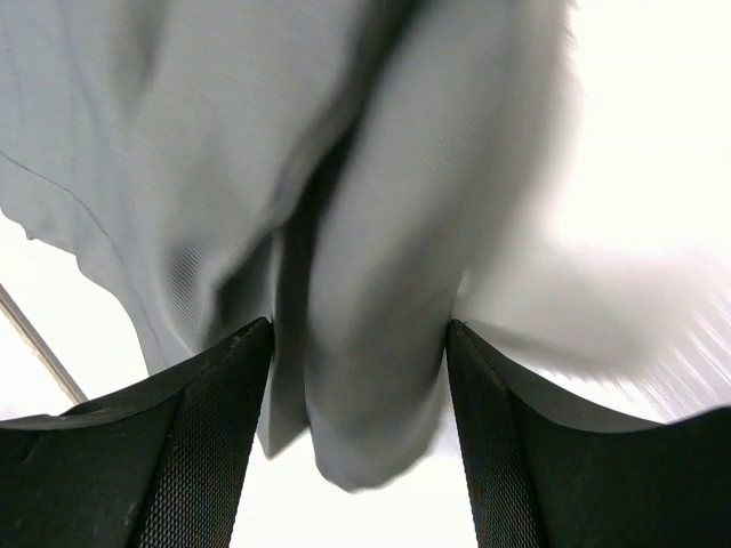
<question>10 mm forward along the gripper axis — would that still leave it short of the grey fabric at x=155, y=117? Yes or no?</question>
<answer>Yes</answer>
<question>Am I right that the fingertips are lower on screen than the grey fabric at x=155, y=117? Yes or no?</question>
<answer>Yes</answer>
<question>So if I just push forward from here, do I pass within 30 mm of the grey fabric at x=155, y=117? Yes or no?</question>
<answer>No</answer>
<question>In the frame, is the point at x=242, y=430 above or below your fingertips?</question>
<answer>Below</answer>
